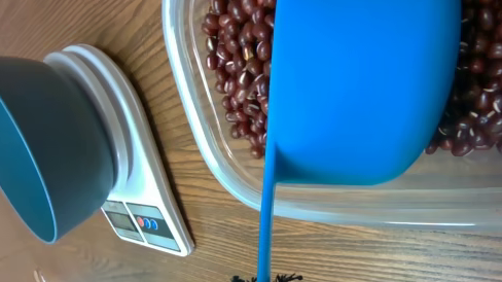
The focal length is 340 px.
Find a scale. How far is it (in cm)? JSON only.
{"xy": [140, 207], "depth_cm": 34.2}
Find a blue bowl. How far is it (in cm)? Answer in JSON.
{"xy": [34, 124], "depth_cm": 22.8}
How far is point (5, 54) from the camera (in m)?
0.482
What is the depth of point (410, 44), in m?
0.088
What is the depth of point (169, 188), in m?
0.318
